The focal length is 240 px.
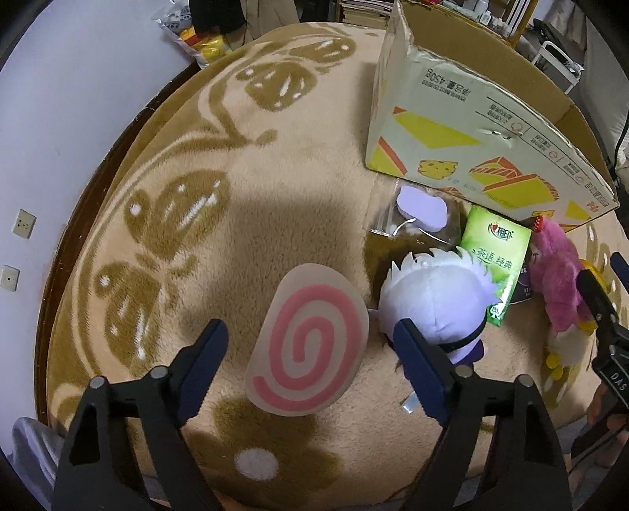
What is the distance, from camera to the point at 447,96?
9.0cm

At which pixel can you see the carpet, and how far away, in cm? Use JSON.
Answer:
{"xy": [275, 177], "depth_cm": 18.4}

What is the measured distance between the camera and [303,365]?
10.6 centimetres

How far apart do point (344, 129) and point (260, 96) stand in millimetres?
107

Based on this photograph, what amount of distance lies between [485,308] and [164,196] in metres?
0.265

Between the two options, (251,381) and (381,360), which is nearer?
(251,381)

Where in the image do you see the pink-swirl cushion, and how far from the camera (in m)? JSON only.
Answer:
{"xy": [309, 342], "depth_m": 0.108}

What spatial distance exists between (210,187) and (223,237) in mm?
52

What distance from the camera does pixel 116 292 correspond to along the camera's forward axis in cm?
16.7

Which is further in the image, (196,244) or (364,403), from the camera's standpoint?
(196,244)

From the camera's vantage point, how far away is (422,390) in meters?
0.075

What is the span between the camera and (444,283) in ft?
0.378

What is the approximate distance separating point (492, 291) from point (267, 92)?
0.916 ft

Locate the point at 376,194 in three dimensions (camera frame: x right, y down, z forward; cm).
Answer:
(5.0, -4.8, 17.9)

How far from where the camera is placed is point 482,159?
0.124 meters

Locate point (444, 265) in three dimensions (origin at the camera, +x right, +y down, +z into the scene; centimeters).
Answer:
(7.4, 0.5, 12.2)

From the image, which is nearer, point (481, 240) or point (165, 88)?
point (481, 240)

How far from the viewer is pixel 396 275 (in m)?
0.135

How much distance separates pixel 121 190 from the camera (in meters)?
0.200
